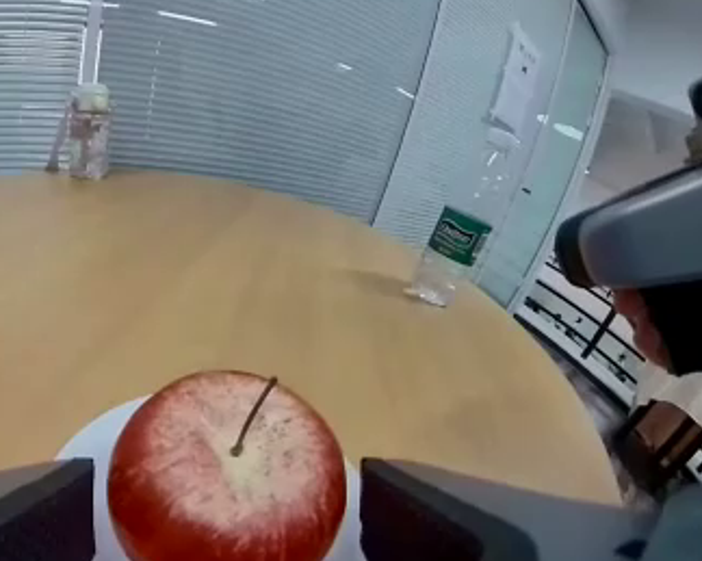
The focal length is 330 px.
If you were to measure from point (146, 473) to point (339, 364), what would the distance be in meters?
0.20

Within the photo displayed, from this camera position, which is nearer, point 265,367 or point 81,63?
point 265,367

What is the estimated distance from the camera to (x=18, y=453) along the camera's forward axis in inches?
3.19

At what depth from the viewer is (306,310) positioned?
0.30 meters

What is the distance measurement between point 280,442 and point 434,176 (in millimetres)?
1547

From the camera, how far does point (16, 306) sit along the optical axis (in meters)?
0.15

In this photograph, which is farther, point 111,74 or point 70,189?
point 111,74

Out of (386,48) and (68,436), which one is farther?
(386,48)

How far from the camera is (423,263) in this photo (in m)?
0.44

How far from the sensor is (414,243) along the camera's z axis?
1.62 m

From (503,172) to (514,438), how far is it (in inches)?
11.38

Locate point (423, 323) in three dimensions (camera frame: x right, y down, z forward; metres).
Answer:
(0.081, 0.047, 0.375)

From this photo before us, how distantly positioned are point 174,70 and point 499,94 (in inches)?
57.49

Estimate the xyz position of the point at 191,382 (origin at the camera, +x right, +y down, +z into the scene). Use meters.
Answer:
(-0.041, 0.027, 0.076)

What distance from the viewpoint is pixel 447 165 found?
150.8 centimetres

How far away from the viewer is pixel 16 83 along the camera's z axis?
438 millimetres

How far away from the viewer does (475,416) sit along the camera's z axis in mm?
258

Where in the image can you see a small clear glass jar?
(89, 135)
